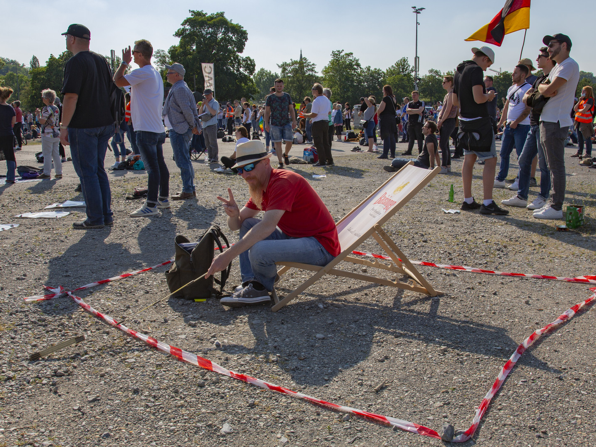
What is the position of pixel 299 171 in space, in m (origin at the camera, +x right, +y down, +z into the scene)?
(0.03, -1.24, 11.12)

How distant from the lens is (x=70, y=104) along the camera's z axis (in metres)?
5.61

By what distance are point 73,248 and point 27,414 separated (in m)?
3.25

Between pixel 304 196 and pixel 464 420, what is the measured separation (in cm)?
191

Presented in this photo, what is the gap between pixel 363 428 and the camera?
2277 millimetres

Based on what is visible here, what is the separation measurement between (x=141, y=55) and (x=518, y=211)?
576cm

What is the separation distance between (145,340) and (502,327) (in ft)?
8.25

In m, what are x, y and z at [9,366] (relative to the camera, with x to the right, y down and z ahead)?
(-1.77, 0.88, 2.95)

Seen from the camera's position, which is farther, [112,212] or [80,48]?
[112,212]

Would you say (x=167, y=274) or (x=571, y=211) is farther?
(x=571, y=211)

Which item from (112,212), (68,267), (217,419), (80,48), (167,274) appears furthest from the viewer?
(112,212)

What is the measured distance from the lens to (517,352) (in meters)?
2.87

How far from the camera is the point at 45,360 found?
3.02 meters

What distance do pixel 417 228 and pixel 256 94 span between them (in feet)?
244

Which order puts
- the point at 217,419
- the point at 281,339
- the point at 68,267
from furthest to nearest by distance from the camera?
1. the point at 68,267
2. the point at 281,339
3. the point at 217,419

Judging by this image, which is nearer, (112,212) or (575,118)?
(112,212)

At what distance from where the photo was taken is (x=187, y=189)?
7896mm

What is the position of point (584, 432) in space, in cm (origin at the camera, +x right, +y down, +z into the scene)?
(137, 100, 216)

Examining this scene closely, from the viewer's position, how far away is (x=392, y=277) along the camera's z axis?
14.4 ft

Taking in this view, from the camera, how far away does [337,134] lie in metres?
23.7

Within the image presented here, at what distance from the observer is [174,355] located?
9.88 feet

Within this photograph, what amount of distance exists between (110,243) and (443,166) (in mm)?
7607

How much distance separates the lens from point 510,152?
316 inches
